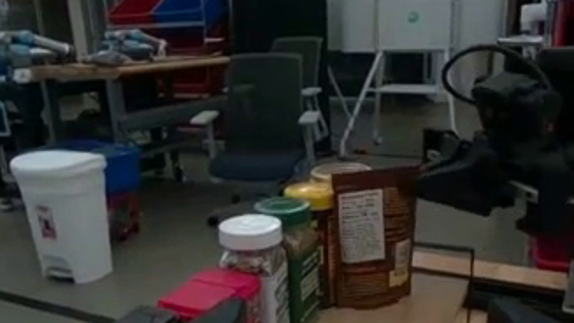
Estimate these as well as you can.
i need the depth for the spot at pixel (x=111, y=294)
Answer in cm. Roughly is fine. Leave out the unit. 270
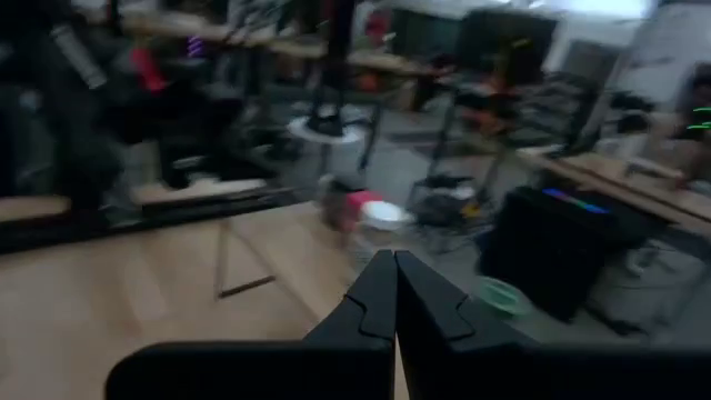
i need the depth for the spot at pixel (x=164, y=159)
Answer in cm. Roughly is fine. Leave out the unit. 40
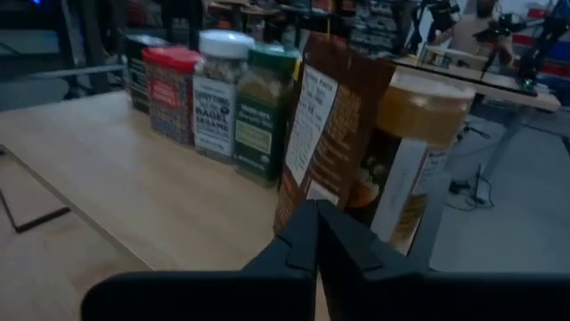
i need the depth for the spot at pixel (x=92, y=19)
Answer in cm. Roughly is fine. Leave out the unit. 204
